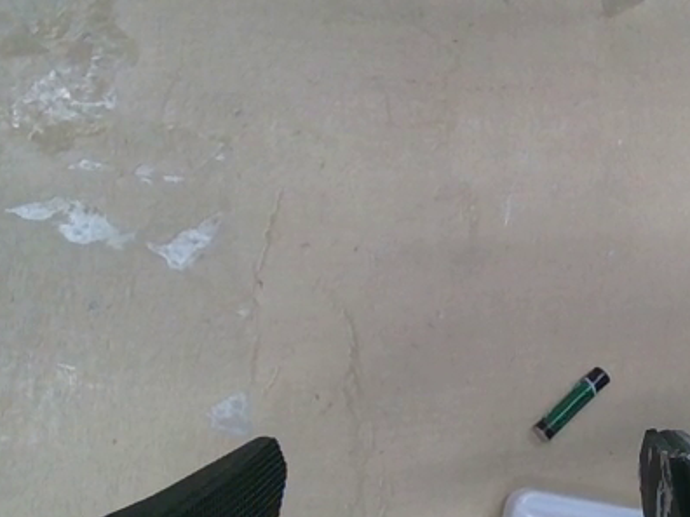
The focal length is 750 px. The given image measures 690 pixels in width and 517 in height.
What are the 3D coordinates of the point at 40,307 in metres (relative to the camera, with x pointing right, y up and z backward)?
(-0.111, -0.019, -0.311)

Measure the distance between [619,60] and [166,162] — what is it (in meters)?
0.223

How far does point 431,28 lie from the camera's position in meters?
0.356

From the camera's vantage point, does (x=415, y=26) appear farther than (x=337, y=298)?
Yes

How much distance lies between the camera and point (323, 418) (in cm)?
31.9

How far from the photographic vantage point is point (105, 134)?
325 millimetres

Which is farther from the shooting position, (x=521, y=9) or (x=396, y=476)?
(x=521, y=9)

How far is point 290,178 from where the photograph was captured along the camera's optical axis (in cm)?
33.4

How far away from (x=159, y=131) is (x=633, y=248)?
0.724 feet

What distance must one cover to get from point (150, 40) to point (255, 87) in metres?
0.043

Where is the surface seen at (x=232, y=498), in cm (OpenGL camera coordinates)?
(-1.7, -3.7, -12.0)

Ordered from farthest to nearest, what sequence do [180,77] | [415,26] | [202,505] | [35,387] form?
1. [415,26]
2. [180,77]
3. [35,387]
4. [202,505]

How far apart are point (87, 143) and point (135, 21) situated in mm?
54

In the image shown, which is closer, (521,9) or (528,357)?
(528,357)

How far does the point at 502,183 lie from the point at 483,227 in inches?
0.93

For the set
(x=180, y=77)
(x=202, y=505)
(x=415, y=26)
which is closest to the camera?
(x=202, y=505)

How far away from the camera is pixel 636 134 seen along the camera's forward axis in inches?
14.42

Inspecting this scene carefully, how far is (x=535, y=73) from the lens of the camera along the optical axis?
36.1cm

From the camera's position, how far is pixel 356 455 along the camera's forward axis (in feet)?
1.046

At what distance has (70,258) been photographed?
31.5 cm

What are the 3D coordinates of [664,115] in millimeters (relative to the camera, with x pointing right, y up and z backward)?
(165, 76, -371)

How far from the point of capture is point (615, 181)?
0.360m

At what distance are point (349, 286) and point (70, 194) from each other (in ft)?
0.367
